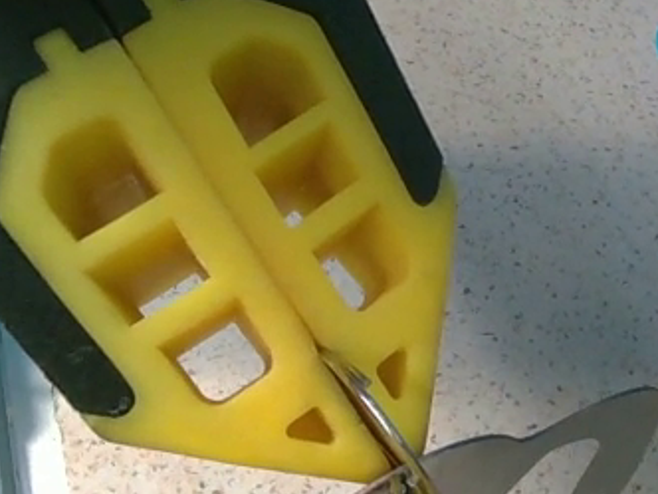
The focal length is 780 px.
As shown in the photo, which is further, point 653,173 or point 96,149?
point 653,173

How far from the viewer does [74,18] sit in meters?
0.084

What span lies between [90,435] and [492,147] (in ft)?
0.804

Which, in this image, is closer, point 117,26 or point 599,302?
point 117,26

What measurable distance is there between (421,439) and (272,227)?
3.5 centimetres

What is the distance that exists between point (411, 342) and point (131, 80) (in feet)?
0.149

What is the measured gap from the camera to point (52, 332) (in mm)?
86

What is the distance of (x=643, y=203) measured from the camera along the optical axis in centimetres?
38.2

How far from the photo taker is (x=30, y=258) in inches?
3.31

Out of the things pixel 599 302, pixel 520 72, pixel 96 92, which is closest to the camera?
pixel 96 92

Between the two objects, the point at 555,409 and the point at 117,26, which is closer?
the point at 117,26

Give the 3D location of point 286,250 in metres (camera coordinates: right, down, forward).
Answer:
(-0.005, 0.001, 0.093)

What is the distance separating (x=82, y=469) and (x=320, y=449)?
26.4 centimetres

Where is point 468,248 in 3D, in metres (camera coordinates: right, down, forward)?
(0.069, 0.001, 0.377)

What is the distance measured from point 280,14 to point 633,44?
42.2cm

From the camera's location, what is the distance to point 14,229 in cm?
8.3

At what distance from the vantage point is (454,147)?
1.374 feet

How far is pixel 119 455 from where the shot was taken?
0.331 meters

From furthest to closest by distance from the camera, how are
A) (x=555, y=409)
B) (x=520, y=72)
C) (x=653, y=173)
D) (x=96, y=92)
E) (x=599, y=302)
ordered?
(x=520, y=72) → (x=653, y=173) → (x=599, y=302) → (x=555, y=409) → (x=96, y=92)

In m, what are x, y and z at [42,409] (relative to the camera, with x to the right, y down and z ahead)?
(-0.126, 0.072, 0.354)

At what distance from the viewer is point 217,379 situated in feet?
1.139

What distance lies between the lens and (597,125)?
417 mm
